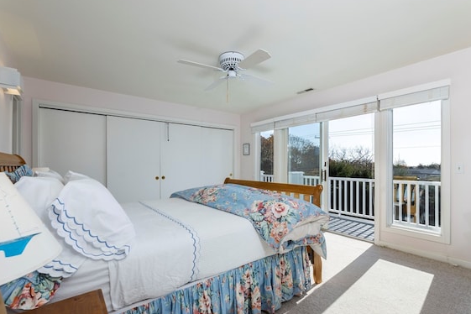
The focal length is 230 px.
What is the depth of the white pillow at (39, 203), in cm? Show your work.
Edge pixels: (16, 182), (49, 224)
Real span ≈ 24.7 cm
Apparent span = √((49 - 16)² + (224 - 182)²) = 53 px
Depth = focal length · real span / apparent span = 230 · 24.7 / 53 = 107.2 cm
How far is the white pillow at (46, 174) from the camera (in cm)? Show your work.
Edge pixels: (32, 169), (62, 177)
Real span ≈ 23.8 cm
Apparent span = √((62 - 32)² + (177 - 169)²) = 31 px
Depth = focal length · real span / apparent span = 230 · 23.8 / 31 = 176.6 cm
